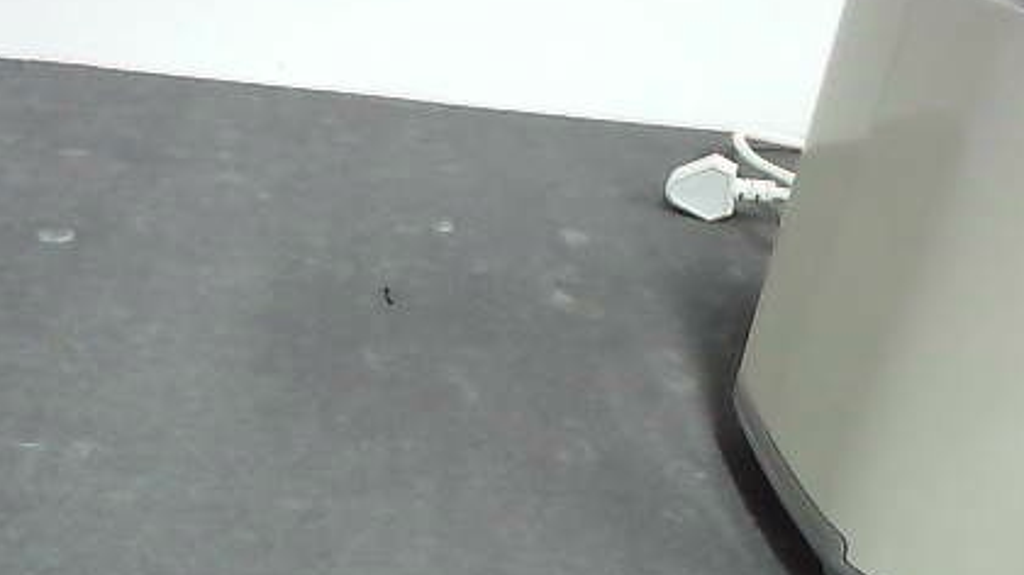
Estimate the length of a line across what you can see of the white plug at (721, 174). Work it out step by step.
Real span: about 3.3 cm
Edge pixels: (715, 153), (733, 212)
Apparent span = sqrt((733 - 715)^2 + (212 - 153)^2) = 62 px
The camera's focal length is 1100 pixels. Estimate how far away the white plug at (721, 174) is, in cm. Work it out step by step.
Depth = focal length * real span / apparent span = 1100 * 3.3 / 62 = 58.5 cm
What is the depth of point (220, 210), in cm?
53.1
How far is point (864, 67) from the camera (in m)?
0.307
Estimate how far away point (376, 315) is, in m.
0.464
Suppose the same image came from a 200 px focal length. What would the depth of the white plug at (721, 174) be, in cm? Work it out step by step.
Depth = focal length * real span / apparent span = 200 * 3.3 / 62 = 10.6 cm
